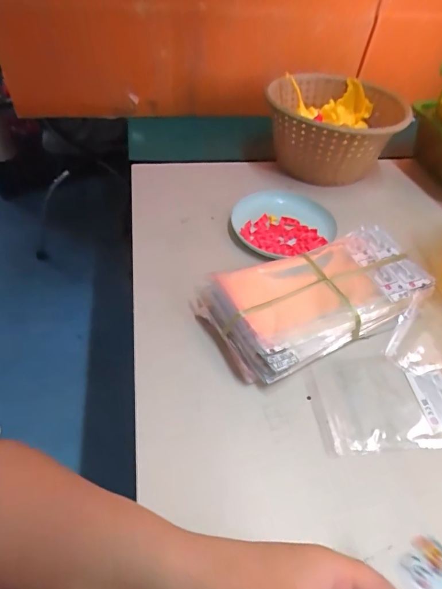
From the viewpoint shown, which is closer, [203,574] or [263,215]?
[203,574]

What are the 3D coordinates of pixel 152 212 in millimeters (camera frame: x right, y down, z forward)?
(-96, -117, 526)

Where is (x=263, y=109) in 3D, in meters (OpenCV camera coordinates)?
(0.112, -0.484, 0.973)

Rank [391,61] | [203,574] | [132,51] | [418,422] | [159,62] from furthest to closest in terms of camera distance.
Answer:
[391,61], [159,62], [132,51], [418,422], [203,574]

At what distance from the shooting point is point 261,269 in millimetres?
424

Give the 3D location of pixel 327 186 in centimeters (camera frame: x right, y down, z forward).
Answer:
(17.8, -18.0, 62.2)

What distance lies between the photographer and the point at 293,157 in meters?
0.602

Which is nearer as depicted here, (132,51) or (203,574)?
(203,574)

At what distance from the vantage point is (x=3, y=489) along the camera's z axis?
10.06 inches

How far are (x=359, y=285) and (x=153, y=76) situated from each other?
478mm

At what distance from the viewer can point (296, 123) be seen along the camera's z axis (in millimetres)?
543

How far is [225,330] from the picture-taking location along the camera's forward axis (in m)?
0.378

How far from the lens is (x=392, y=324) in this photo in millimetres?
420

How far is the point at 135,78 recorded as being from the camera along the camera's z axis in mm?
594

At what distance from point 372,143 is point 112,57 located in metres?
0.389

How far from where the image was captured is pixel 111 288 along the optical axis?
1314 mm

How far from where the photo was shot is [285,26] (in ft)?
2.552

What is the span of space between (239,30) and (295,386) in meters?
0.668

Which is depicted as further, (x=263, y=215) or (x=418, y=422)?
(x=263, y=215)

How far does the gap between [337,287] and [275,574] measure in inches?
11.69

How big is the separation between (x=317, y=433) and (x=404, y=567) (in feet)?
0.432

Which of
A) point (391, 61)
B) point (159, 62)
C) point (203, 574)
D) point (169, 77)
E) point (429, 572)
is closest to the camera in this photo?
point (203, 574)

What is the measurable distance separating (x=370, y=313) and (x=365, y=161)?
29.7cm
